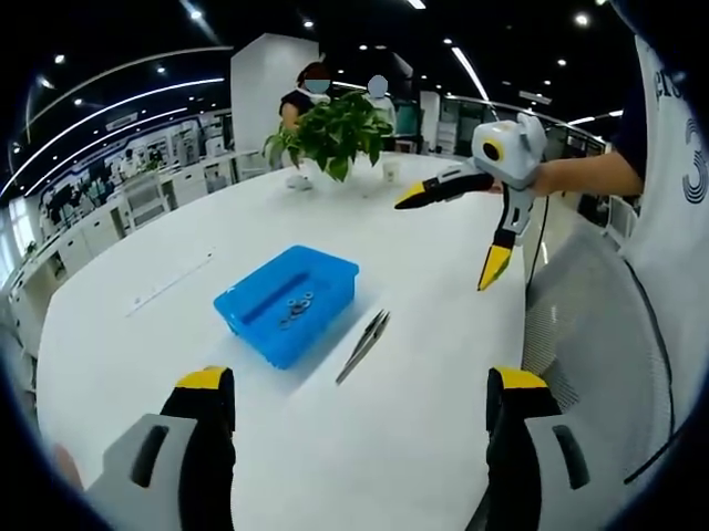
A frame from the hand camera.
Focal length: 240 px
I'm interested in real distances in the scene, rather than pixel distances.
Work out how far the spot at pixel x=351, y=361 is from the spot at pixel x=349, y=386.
3.3cm
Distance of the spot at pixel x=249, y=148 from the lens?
299.1cm
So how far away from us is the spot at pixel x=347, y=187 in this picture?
82.1cm
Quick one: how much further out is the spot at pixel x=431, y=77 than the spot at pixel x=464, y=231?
356.0cm
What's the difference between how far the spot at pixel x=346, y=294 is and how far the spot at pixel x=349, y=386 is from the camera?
8.7cm
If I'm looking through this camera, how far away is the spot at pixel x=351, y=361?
25.2cm
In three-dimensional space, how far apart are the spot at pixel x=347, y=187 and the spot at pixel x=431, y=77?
569.5cm
